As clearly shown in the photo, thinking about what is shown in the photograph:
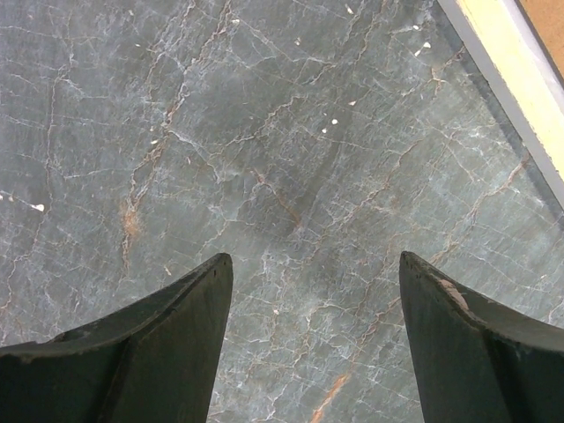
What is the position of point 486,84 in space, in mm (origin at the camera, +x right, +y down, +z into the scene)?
(107, -67, 189)

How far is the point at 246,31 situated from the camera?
7.87 inches

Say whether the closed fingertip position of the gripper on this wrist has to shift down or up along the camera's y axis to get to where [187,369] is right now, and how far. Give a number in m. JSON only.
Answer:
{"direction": "down", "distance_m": 0.021}

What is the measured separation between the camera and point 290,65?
20.1 cm

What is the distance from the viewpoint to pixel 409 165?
20.6 centimetres

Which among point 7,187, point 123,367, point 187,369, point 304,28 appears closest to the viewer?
point 123,367

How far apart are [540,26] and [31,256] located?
31.5 centimetres

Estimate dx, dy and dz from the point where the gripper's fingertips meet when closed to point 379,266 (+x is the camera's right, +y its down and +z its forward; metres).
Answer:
(0.046, 0.014, 0.075)

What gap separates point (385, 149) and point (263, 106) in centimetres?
7.0

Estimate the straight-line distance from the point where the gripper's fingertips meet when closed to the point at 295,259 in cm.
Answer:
8.2

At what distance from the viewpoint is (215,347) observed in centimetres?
12.5

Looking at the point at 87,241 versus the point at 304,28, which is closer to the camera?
the point at 304,28

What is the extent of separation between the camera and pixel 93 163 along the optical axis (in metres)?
0.231

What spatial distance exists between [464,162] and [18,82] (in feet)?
0.823

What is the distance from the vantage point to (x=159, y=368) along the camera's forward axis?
8.3cm

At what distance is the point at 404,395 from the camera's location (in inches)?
9.66

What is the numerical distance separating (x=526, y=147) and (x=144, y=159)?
0.701ft

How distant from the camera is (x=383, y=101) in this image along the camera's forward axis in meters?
0.199

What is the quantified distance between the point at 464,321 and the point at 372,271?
5.83 inches

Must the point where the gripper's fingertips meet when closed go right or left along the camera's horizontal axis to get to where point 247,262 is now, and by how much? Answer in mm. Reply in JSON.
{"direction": "left", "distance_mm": 33}

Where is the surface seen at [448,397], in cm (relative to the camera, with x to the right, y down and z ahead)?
(4.1, 4.6, 8.9)

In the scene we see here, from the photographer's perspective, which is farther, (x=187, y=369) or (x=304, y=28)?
(x=304, y=28)

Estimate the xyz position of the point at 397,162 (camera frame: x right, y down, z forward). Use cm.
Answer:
(6.5, -2.7, 20.6)

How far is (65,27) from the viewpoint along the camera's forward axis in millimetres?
213

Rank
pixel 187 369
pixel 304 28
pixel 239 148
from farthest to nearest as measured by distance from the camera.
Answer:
pixel 239 148, pixel 304 28, pixel 187 369

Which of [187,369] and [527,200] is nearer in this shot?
[187,369]

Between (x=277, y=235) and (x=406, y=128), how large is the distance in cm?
9.6
